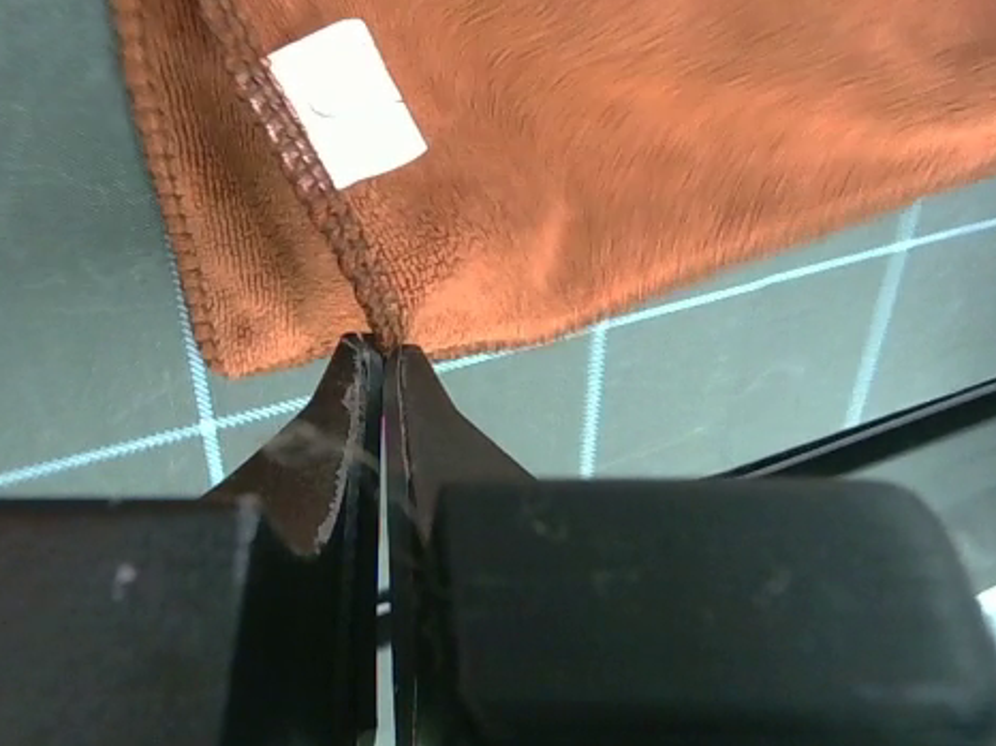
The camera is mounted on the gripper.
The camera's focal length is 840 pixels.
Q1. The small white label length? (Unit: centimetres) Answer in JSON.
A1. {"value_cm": 2.8}

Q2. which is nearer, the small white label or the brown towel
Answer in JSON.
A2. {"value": "small white label"}

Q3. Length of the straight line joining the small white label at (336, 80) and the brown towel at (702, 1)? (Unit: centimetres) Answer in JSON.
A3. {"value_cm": 8.7}

